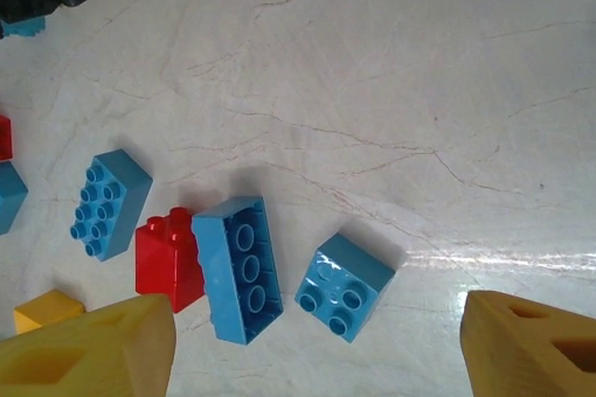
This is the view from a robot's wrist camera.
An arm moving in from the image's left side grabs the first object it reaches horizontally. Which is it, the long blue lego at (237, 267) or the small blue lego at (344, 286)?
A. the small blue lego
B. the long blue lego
B
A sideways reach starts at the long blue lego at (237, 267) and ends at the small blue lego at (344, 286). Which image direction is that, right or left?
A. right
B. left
A
